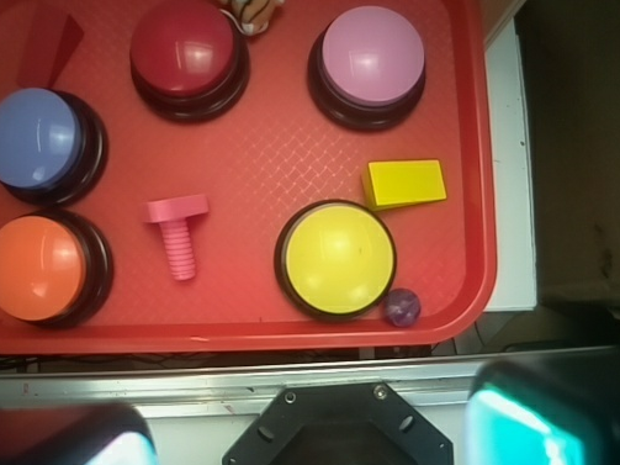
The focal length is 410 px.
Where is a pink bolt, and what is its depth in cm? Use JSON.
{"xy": [171, 213], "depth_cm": 26.9}
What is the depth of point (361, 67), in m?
0.268
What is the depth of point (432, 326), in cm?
28.9
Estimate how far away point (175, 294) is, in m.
0.294
